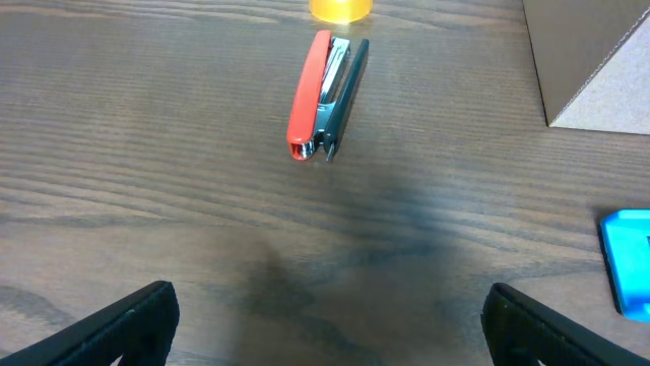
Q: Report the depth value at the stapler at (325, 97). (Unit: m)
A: 0.210 m
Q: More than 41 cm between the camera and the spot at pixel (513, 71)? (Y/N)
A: N
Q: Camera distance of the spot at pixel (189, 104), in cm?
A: 23.7 cm
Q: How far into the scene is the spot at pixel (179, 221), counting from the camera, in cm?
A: 19.5 cm
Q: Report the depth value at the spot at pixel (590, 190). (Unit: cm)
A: 19.1 cm
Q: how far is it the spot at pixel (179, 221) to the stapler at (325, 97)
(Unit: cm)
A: 11.7 cm
